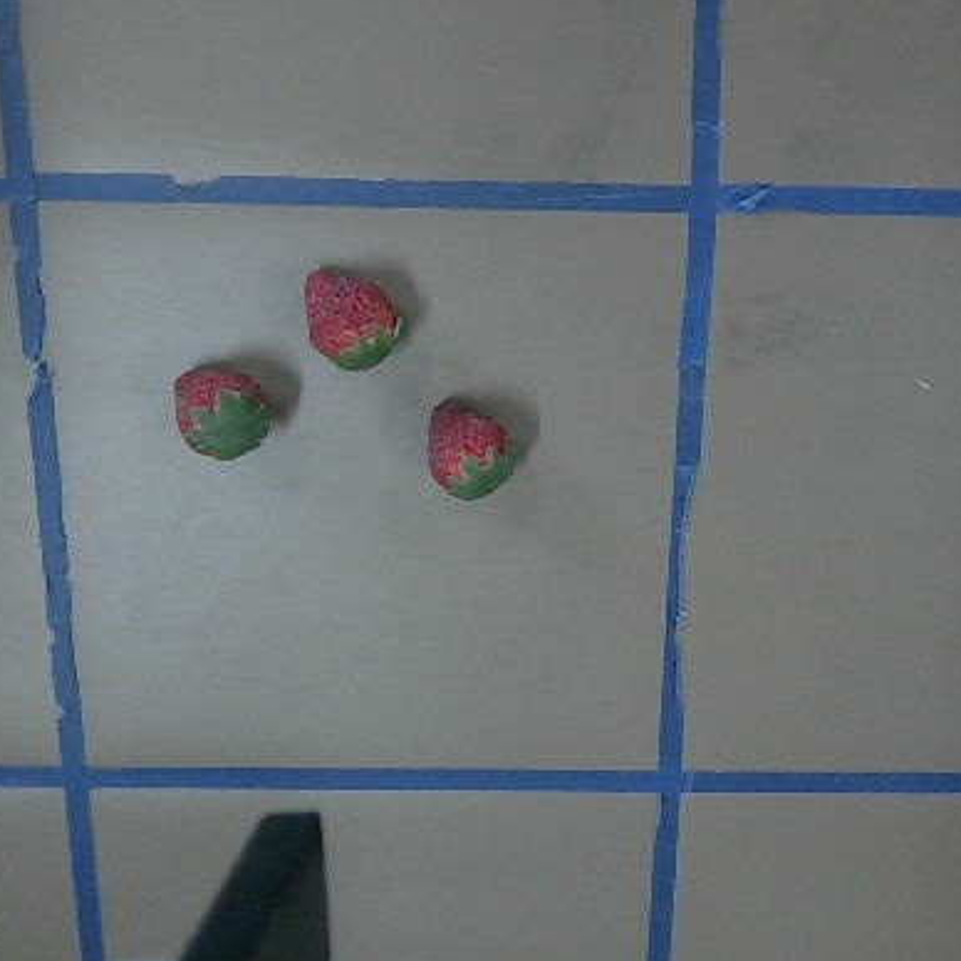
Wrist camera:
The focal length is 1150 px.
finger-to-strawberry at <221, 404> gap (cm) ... 28.3
